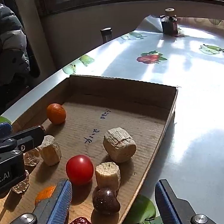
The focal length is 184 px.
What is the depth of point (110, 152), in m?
0.196
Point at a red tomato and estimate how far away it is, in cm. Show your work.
Position in the image: (79, 169)
Edge pixels: (73, 156), (86, 184)
Apparent size = √((86 - 73)² + (184 - 156)²) = 31 px
Actual size ≈ 3.2 cm
Depth = focal length · actual size / apparent size = 184 · 3.2 / 31 = 19.0 cm
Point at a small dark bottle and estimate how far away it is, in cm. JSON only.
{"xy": [169, 23], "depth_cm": 52.2}
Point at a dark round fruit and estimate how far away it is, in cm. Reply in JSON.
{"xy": [106, 199], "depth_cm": 15.5}
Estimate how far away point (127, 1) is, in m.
1.136
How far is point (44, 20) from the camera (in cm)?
162.6
